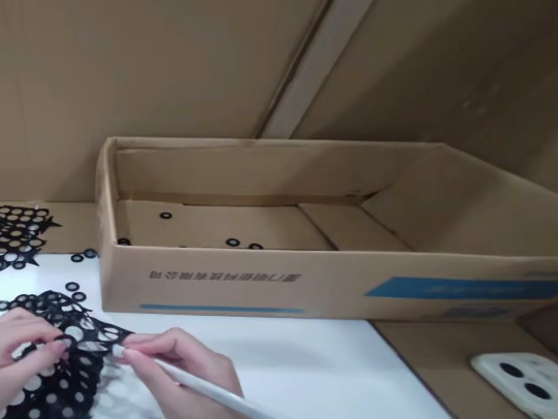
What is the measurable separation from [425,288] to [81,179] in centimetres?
47.9

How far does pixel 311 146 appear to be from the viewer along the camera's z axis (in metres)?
0.615

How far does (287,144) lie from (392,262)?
0.292 metres

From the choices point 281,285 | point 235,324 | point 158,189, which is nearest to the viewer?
point 281,285

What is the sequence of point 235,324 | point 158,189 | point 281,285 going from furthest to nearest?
point 158,189 > point 235,324 > point 281,285

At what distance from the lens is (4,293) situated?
0.294m

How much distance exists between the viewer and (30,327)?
18.3cm

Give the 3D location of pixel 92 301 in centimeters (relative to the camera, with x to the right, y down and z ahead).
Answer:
(-19.6, 14.4, 34.3)

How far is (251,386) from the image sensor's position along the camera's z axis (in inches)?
13.75

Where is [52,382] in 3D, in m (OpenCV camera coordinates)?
(-0.183, 0.216, 0.231)

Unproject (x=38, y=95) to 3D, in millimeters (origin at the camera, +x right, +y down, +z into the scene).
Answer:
(-337, -254, 450)

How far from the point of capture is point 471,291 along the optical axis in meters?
0.445

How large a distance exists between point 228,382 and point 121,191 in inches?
16.68

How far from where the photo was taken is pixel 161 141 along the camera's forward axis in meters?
0.494

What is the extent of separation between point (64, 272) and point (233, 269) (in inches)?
9.02

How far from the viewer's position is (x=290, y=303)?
0.401 m

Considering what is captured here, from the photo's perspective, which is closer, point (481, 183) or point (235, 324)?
point (235, 324)

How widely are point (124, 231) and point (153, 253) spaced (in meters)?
0.223

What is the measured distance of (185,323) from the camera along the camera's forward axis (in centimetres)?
37.9

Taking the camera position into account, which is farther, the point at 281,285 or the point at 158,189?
the point at 158,189

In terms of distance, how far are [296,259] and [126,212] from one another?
29.5 cm

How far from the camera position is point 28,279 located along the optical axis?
33.2cm
